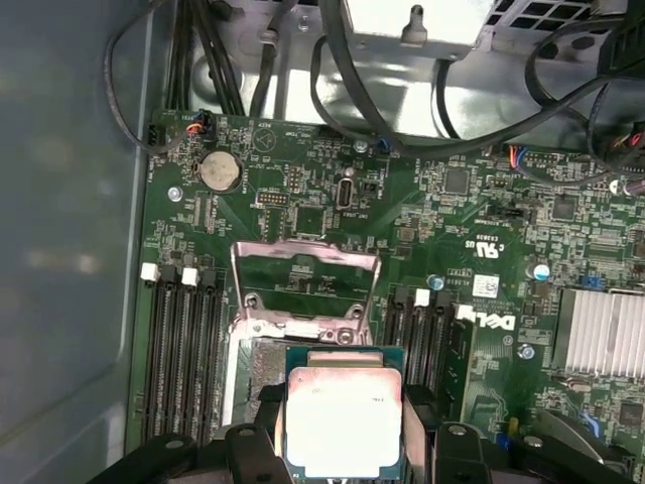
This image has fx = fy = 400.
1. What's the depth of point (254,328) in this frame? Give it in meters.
0.211 meters.
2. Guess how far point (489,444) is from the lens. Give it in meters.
0.104 meters.
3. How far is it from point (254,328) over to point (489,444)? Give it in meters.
0.134 meters.
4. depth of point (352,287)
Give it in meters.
0.213 meters.
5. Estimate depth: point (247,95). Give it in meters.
0.225 meters.
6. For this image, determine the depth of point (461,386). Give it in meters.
0.186 meters.
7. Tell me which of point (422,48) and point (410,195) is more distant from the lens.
Point (410,195).
